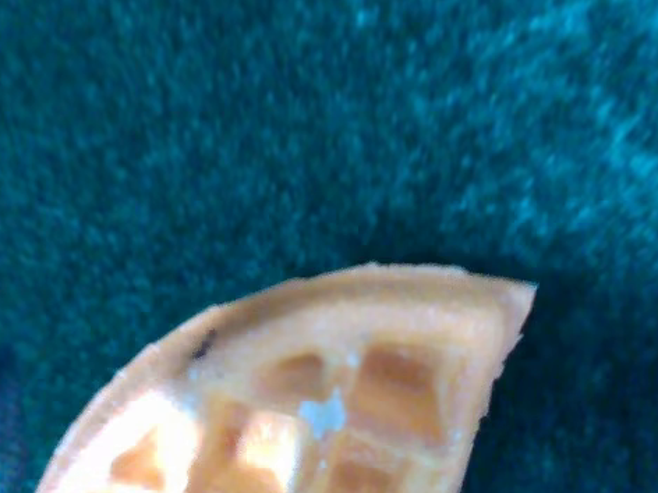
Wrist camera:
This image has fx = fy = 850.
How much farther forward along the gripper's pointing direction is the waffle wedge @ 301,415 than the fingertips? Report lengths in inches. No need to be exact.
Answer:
about 1 inch
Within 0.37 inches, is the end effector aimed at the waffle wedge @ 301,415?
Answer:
no
